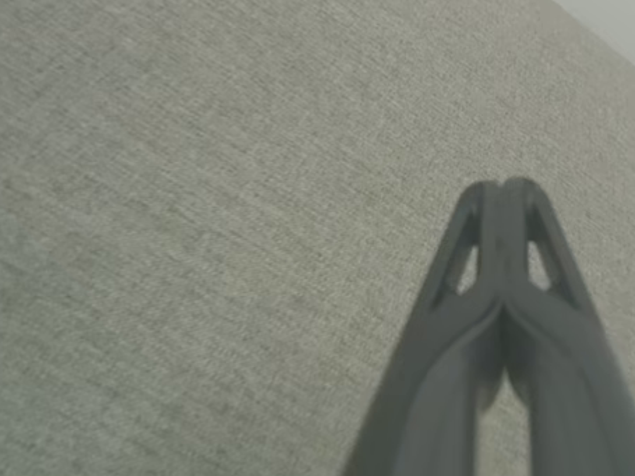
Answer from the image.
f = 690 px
In this image, the depth of point (288,324) is roughly 20.6 centimetres.
Between point (317,134) and point (616,247), the one lying at greater depth is point (616,247).
The distance from the camera to point (2,444) is 17.4 centimetres.
Measured point to point, point (288,324) and point (304,411) are 2.4 centimetres apart.
In this photo, of point (176,3) and point (304,411), the one closer to the camera is point (304,411).
Point (38,323) appears at a camera distance of 18.6 centimetres.
